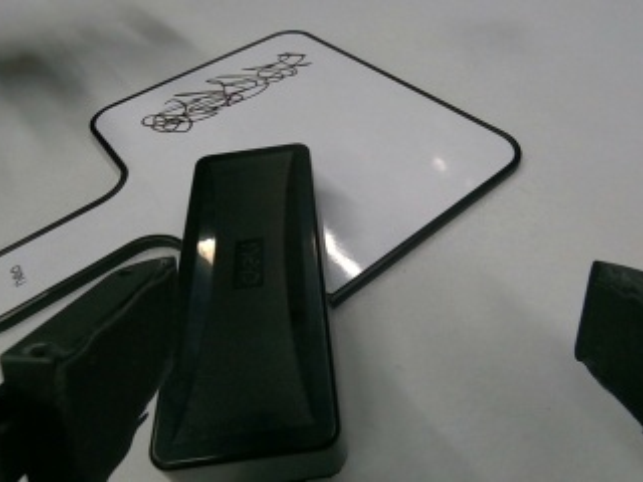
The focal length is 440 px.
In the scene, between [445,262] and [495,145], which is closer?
[445,262]

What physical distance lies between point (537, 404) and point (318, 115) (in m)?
0.179

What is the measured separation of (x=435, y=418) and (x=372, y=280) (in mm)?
57

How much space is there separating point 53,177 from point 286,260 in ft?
0.562

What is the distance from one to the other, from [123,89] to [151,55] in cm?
4.8

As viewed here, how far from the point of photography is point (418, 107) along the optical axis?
0.243m

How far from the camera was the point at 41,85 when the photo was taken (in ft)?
1.036

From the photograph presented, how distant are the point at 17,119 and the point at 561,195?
1.067 ft

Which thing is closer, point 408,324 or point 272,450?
point 272,450

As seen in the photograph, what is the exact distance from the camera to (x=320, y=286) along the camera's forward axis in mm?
139

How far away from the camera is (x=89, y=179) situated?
23.7 centimetres

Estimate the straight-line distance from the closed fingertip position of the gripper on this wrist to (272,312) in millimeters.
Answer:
37

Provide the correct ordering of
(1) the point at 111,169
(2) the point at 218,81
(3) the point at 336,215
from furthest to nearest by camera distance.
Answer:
(2) the point at 218,81 → (1) the point at 111,169 → (3) the point at 336,215

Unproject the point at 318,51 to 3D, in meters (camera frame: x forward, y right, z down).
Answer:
(0.297, -0.002, -0.129)

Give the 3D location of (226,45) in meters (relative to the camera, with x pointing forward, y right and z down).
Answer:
(0.324, -0.070, -0.145)

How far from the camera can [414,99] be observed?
0.248 meters

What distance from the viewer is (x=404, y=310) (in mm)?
163

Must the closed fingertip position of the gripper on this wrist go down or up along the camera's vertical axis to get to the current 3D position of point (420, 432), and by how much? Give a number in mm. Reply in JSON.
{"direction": "down", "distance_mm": 53}

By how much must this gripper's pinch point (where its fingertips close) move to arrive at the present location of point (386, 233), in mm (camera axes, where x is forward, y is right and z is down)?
(73, 16, -9)

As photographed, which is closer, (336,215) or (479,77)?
(336,215)

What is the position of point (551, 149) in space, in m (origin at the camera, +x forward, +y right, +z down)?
(0.212, 0.114, -0.045)

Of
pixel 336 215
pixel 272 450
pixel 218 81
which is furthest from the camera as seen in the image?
pixel 218 81

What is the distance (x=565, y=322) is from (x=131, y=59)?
33.1 cm

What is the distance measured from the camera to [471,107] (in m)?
0.242

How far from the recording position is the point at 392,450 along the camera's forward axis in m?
0.132

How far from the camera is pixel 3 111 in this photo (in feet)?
0.976

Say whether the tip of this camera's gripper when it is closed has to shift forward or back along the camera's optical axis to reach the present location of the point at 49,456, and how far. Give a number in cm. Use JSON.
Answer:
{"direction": "back", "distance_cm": 5.4}
